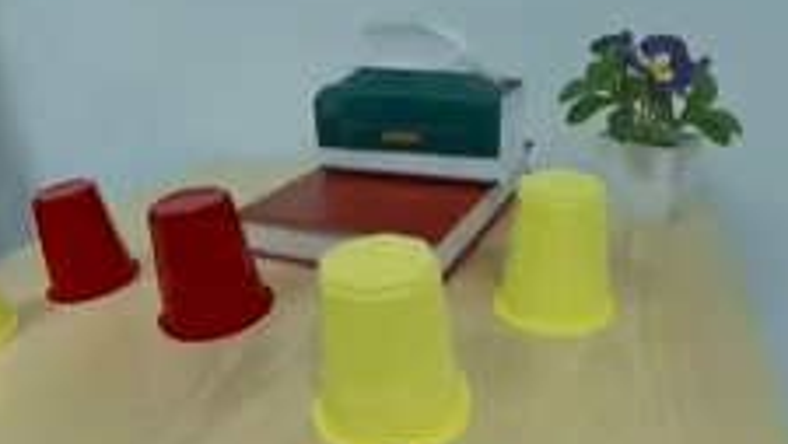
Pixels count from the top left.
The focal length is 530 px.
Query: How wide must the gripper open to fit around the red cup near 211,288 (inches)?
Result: 2.0 in
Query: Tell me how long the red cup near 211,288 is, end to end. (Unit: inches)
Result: 3.4 in
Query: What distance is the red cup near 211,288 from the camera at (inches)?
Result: 11.2 in
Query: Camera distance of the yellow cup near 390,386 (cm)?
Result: 20.2 cm
